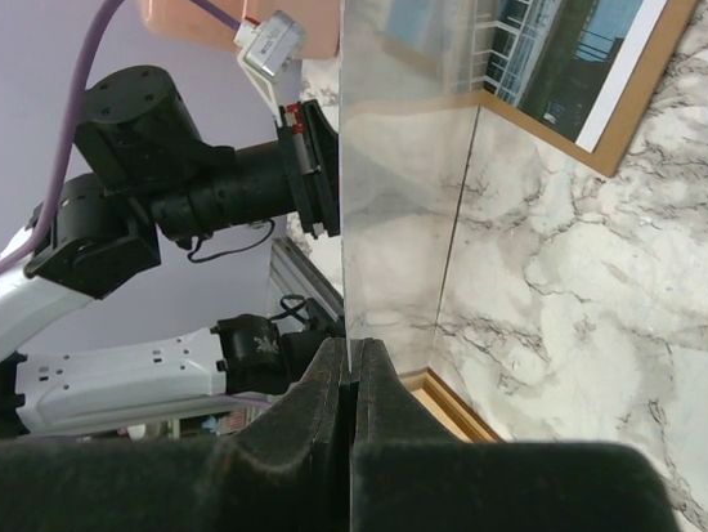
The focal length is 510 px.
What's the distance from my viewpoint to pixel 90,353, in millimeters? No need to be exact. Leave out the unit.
531

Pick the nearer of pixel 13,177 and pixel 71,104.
pixel 71,104

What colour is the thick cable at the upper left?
The cable is purple.

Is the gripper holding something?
Yes, a thin see-through sheet.

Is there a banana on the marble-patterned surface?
No, there isn't.

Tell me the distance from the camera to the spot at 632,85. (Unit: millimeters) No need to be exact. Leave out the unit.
265

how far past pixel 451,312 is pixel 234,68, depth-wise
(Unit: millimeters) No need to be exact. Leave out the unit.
324

